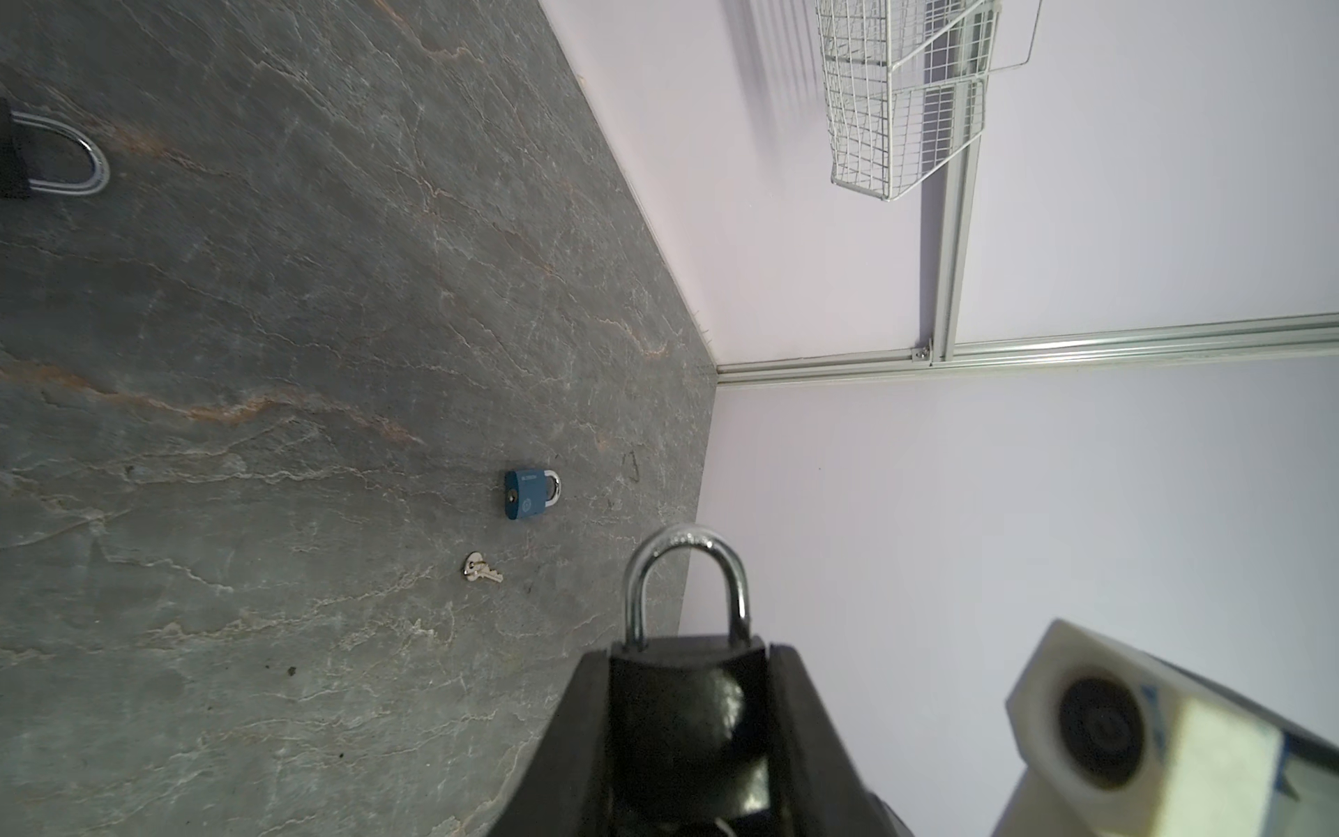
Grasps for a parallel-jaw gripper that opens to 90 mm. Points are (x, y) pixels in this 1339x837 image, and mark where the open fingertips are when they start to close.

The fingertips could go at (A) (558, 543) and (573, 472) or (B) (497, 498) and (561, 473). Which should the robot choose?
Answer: B

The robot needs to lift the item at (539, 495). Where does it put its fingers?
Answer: [[533, 525], [534, 458]]

